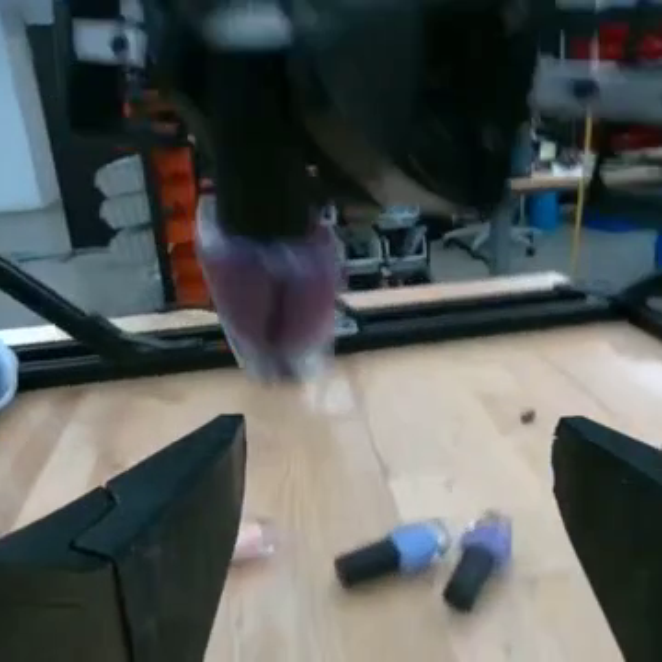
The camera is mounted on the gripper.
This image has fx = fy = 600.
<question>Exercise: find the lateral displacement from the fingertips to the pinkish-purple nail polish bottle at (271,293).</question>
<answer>left 2.2 cm</answer>
